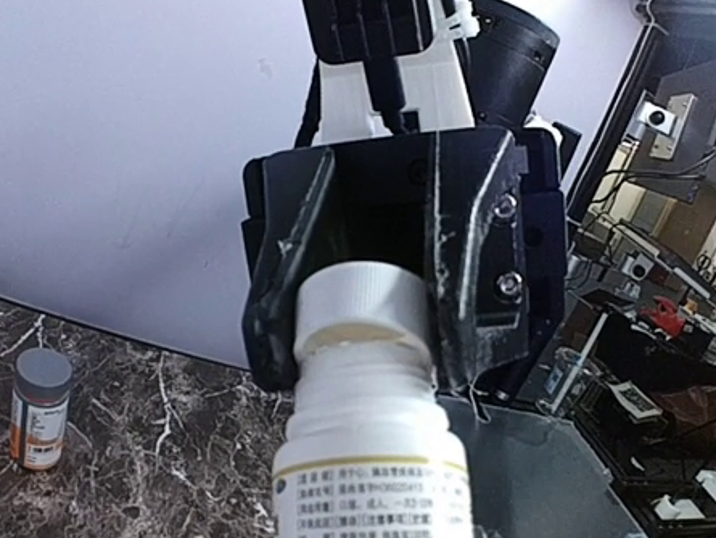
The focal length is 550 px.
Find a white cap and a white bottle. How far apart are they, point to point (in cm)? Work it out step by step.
White cap: at (353, 300), depth ≈ 9.4 cm
White bottle: at (370, 477), depth ≈ 7.7 cm
Gap in the image plane ≈ 2.5 cm
Depth gap = 9.4 − 7.7 = 1.7 cm
Straight-line distance = √(gap in the image plane² + depth gap²) = √(2.5² + 1.7²) = 3.0 cm
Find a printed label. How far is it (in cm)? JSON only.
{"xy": [374, 533], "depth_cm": 7.1}
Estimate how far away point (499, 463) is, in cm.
78.7
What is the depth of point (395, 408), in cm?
8.5
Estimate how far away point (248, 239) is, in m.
0.177
